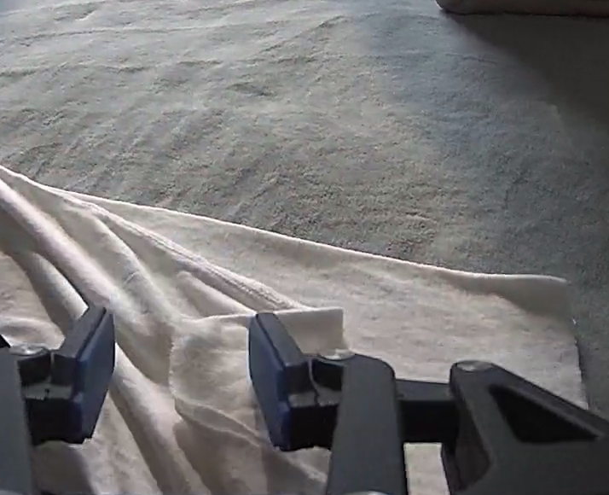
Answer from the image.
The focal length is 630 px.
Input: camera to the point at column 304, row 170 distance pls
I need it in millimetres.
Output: Maybe 260 millimetres.
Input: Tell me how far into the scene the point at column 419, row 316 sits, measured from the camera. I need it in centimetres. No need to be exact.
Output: 20 centimetres or so.
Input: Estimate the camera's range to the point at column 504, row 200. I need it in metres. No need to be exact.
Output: That's 0.24 metres.
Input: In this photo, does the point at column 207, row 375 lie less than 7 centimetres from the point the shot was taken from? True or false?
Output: False.
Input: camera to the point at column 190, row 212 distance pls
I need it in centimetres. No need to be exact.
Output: Its depth is about 25 centimetres.
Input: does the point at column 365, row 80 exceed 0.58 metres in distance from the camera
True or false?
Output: False.
